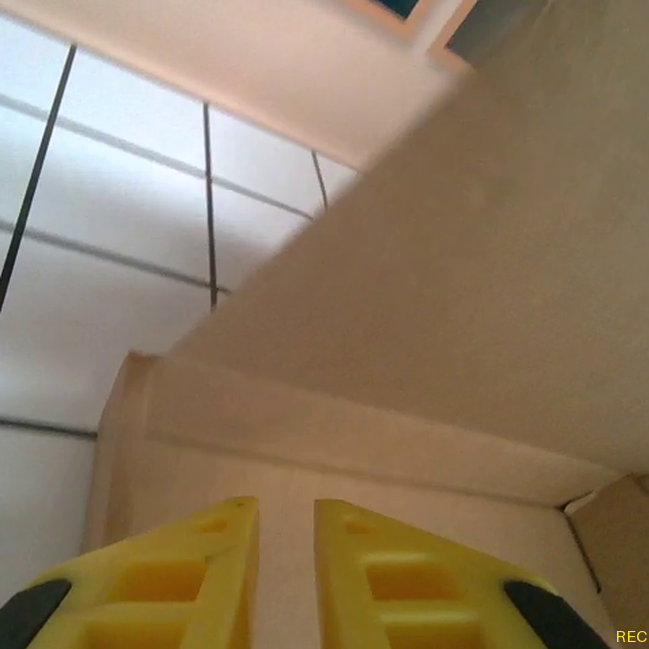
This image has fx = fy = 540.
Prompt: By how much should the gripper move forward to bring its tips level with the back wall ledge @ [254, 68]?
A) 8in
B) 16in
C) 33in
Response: B) 16in

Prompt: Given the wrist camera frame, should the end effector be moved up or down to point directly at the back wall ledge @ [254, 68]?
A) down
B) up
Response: B) up

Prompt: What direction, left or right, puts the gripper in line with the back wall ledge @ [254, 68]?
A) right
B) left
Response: B) left

